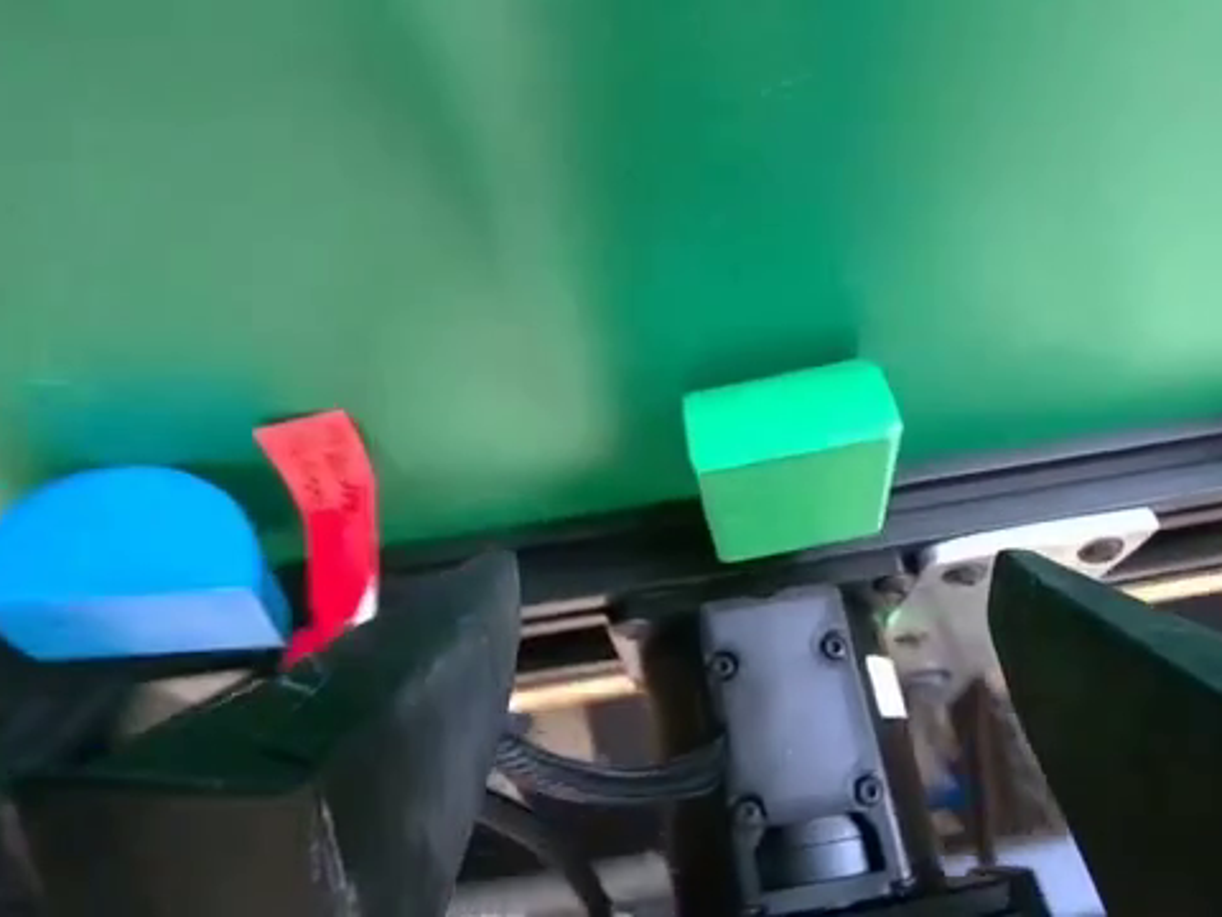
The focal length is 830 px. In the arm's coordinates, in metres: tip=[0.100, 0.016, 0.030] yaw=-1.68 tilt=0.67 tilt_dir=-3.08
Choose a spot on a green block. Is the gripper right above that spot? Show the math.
Green block: pixel (793, 457)
Going straight down, the gripper lands at: (726, 319)
Offset right in the image: about 0.009 m
Offset up in the image: about -0.015 m
Image right, in the arm's axes = (cos(yaw), sin(yaw)) = (cos(-1.68), sin(-1.68)) = (-0.109, -0.994)
Image up, in the arm's axes = (-sin(yaw), cos(yaw)) = (0.994, -0.109)
Move = offset right * image right + offset up * image up = 0.009 * (-0.109, -0.994) + (-0.015) * (0.994, -0.109) = (-0.016, -0.007) m
Target = tip + move = (0.100, 0.016) + (-0.016, -0.007) = (0.084, 0.009) m
Length of the move = sqrt((-0.016)^2 + (-0.007)^2) = 0.017 m
Lined up (within 0.02 m)? 0.017 < 0.02, so yes
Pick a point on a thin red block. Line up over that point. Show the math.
Thin red block: pixel (322, 505)
Going straight down, the gripper lands at: (726, 319)
Offset right in the image: about -0.073 m
Offset up in the image: about -0.024 m
Image right, in the arm's axes = (cos(yaw), sin(yaw)) = (cos(-1.68), sin(-1.68)) = (-0.109, -0.994)
Image up, in the arm's axes = (-sin(yaw), cos(yaw)) = (0.994, -0.109)
Move = offset right * image right + offset up * image up = -0.073 * (-0.109, -0.994) + (-0.024) * (0.994, -0.109) = (-0.016, 0.075) m
Target = tip + move = (0.100, 0.016) + (-0.016, 0.075) = (0.084, 0.091) m
Length of the move = sqrt((-0.016)^2 + 0.075^2) = 0.077 m
Lined up before the move (within 0.02 m)? 0.077 >= 0.02, so no
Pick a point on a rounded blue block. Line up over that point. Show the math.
Rounded blue block: pixel (120, 561)
Going straight down, the gripper lands at: (726, 319)
Offset right in the image: about -0.101 m
Offset up in the image: about -0.017 m
Image right, in the arm's axes = (cos(yaw), sin(yaw)) = (cos(-1.68), sin(-1.68)) = (-0.109, -0.994)
Image up, in the arm's axes = (-sin(yaw), cos(yaw)) = (0.994, -0.109)
Move = offset right * image right + offset up * image up = -0.101 * (-0.109, -0.994) + (-0.017) * (0.994, -0.109) = (-0.006, 0.102) m
Target = tip + move = (0.100, 0.016) + (-0.006, 0.102) = (0.094, 0.118) m
Length of the move = sqrt((-0.006)^2 + 0.102^2) = 0.102 m
Lined up before the move (within 0.02 m)? 0.102 >= 0.02, so no
